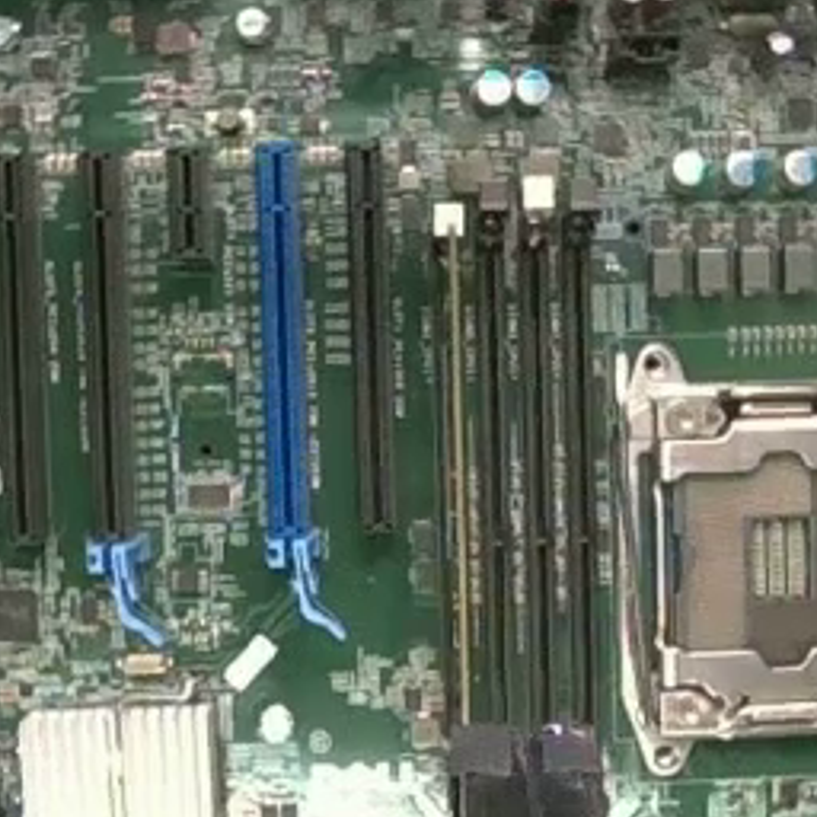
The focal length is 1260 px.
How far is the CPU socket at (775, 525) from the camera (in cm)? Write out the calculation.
True span ~ 8.4 cm
Endpoints: (770, 383), (784, 737)
Span in the image = sqrt((784 - 770)**2 + (737 - 383)**2) = 354 px
Depth = focal length * true span / span in the image = 1260 * 8.4 / 354 = 29.9 cm
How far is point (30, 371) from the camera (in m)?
0.291
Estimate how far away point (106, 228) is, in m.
0.289
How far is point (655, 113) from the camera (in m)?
0.298
